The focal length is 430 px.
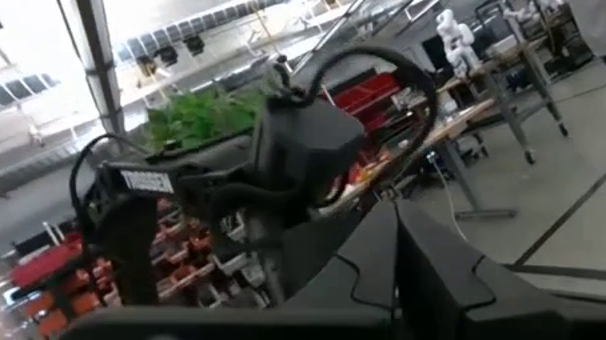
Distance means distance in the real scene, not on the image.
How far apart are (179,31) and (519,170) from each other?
3.374m

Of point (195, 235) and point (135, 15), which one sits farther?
point (135, 15)

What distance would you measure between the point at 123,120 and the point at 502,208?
3.514 meters

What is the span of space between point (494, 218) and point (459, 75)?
5.068 feet

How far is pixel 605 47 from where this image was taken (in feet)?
6.943

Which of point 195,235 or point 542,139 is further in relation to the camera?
point 542,139

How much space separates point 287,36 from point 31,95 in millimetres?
2384

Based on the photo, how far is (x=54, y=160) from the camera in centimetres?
448.0

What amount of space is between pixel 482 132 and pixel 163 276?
424.8cm

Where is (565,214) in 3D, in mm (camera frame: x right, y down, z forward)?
(1656, 282, 2565)

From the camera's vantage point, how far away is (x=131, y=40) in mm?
3732

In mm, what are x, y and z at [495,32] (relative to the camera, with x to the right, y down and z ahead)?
(1919, -1368, 4032)

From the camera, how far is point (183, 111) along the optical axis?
20.12 inches

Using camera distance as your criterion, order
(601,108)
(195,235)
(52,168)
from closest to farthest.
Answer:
(195,235)
(601,108)
(52,168)

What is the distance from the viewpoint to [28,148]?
443.9cm

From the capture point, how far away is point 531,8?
4.140m

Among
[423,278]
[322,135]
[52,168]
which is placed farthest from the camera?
[52,168]

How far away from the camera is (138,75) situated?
4240mm

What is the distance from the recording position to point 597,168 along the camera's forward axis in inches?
112.84

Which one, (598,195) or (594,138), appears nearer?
(598,195)

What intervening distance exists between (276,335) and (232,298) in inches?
103.25

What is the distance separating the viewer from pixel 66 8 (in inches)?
100.61

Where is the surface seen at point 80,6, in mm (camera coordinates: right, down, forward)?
(-1252, -935, 2531)
